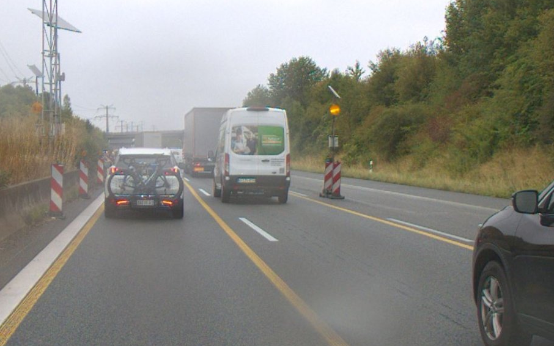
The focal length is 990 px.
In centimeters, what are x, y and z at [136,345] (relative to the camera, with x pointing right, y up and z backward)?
(-111, -129, -771)

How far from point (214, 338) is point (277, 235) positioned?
1042 cm

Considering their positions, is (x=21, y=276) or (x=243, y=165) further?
(x=243, y=165)

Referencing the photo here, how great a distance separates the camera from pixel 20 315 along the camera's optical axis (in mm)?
8969

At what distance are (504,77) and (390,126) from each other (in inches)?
602

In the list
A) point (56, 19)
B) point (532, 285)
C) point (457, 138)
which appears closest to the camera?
point (532, 285)

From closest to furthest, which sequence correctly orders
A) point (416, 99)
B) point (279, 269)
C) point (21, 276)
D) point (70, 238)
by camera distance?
point (21, 276), point (279, 269), point (70, 238), point (416, 99)

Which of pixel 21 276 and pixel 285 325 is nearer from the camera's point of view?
pixel 285 325

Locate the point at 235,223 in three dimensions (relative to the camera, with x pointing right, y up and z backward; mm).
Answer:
(-886, -1031, -21124)

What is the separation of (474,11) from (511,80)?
12979 millimetres

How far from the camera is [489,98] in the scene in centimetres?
5778

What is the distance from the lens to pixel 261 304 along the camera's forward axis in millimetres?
10114

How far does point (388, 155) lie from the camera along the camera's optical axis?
230 feet

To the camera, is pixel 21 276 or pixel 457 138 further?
pixel 457 138

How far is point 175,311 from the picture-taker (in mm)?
9511

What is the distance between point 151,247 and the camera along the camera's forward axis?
623 inches

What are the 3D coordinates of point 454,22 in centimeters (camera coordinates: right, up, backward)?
(1273, 1033, -7269)

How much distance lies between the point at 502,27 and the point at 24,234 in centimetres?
4606

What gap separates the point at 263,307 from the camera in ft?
32.3

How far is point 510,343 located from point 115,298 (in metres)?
4.33

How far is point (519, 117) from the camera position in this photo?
50.8 metres

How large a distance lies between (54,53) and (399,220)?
22501 mm

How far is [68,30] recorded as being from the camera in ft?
134
